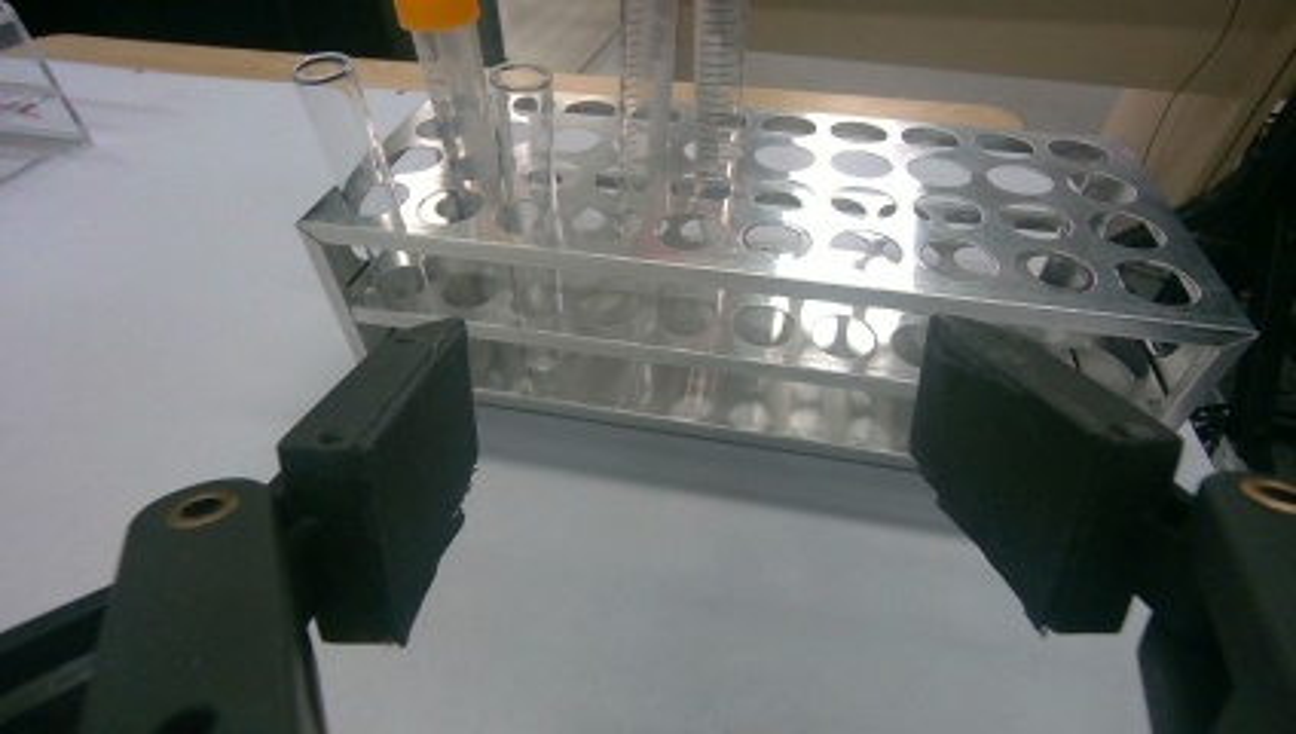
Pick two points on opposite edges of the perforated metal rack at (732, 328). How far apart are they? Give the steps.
Real size ≈ 24.2 cm
Edges: (302, 238), (1249, 324)
Apparent size = √((1249 − 302)² + (324 − 238)²) = 951 px
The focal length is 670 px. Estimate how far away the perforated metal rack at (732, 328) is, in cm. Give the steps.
Distance from the camera = focal length × real size / apparent size = 670 × 24.2 / 951 = 17.0 cm
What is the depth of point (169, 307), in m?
0.275
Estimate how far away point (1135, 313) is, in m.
0.153
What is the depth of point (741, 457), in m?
0.216
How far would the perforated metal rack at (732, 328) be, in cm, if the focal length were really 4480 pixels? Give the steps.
Distance from the camera = focal length × real size / apparent size = 4480 × 24.2 / 951 = 114.0 cm
